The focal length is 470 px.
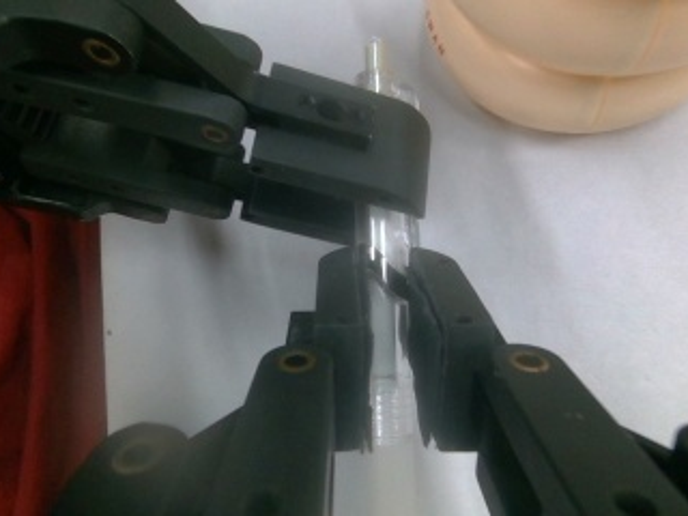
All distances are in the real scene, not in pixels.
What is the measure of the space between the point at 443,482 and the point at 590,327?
0.223 feet

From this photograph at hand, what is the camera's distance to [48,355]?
242mm

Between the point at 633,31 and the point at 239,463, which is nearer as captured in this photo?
the point at 239,463

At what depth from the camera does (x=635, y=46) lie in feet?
0.382

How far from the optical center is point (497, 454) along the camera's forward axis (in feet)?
0.202

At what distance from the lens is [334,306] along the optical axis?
3.11 inches

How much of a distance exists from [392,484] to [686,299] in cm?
11.1

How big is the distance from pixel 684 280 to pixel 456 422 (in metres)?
0.122

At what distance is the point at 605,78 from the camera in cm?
13.4

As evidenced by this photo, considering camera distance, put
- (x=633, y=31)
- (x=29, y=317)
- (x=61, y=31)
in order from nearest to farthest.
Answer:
(x=61, y=31) → (x=633, y=31) → (x=29, y=317)

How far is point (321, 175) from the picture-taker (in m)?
0.081

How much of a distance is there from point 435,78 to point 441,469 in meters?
0.140

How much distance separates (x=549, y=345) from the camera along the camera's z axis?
5.94 inches

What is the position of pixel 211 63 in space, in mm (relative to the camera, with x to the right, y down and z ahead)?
(-24, -36, 86)

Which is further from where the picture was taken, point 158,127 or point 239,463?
point 158,127

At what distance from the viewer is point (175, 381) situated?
16.6 cm

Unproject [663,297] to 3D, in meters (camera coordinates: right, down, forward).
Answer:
(0.102, 0.013, 0.150)
